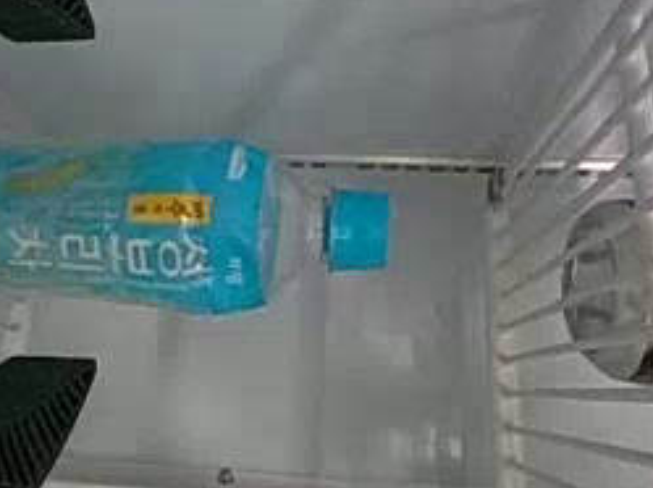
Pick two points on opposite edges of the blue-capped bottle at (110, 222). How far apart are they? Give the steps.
True size ≈ 5.6 cm
Opposite edges: (109, 301), (112, 146)
Apparent size = √((112 − 109)² + (301 − 146)²) = 155 px
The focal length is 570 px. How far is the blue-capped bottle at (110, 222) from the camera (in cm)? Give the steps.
Distance = focal length × true size ÷ apparent size = 570 × 5.6 ÷ 155 = 20.6 cm
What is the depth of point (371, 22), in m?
0.216
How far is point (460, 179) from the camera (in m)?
0.351
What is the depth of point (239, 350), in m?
0.347
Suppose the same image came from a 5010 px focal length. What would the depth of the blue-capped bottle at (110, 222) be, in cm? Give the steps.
Distance = focal length × true size ÷ apparent size = 5010 × 5.6 ÷ 155 = 181.0 cm
